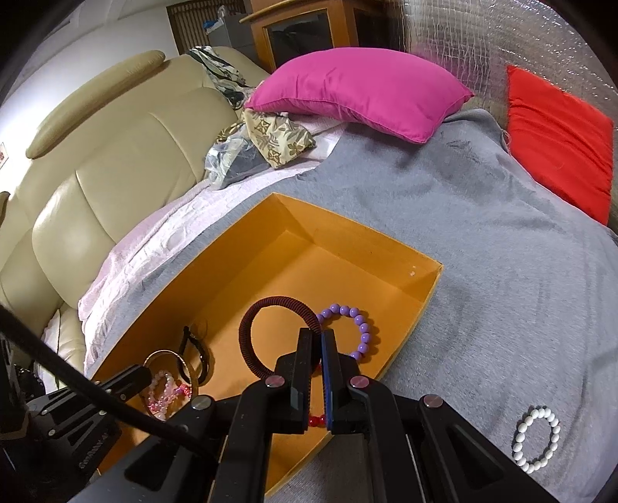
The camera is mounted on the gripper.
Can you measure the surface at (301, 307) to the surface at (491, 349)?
approximately 7.4 inches
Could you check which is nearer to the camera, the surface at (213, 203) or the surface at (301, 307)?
the surface at (301, 307)
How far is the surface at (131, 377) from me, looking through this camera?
approximately 5.3 inches
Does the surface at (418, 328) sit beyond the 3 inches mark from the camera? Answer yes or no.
yes
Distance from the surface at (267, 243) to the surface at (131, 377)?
approximately 8.5 inches
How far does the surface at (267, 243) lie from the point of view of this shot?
approximately 11.5 inches
